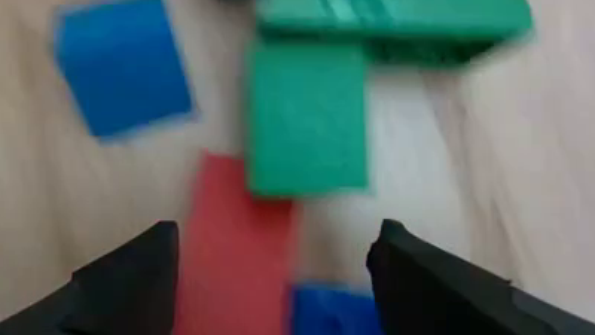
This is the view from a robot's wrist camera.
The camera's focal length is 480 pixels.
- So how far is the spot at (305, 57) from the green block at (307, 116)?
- approximately 1.5 centimeters
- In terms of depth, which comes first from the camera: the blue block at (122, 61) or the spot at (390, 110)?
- the blue block at (122, 61)
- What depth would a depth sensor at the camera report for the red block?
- approximately 11.2 centimeters
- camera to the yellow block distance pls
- not in frame
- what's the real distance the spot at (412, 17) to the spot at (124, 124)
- approximately 7.9 centimeters
